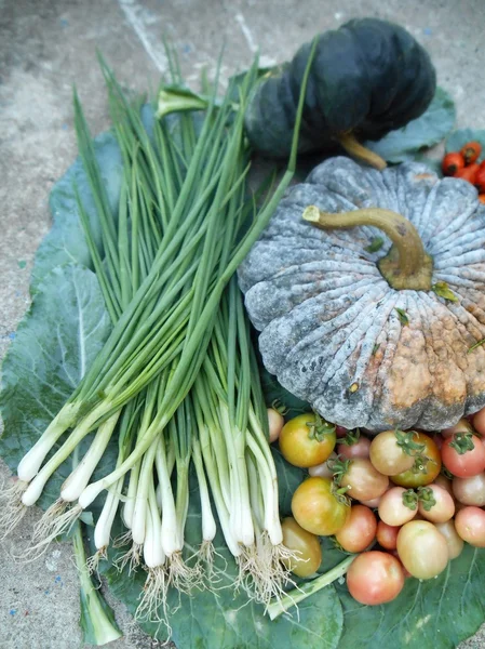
The segment joining the red tomato seen at x=375, y=578 and the green tomato seen at x=300, y=548 has a length of 6.1 cm.
The segment joining the pumpkin stem seen at x=401, y=252 and the dark green squash seen at x=342, y=90 has a length of 14.0 cm.
The segment joining the point at x=146, y=322 and the point at x=366, y=65 has a length of 26.8 cm.
The segment joining the point at x=148, y=240 and the point at x=267, y=292 has a length of 10.8 cm.
The green tomato seen at x=300, y=548 sits 71.9 cm from the camera.
The camera is separated from the dark green squash by 73.1 cm.
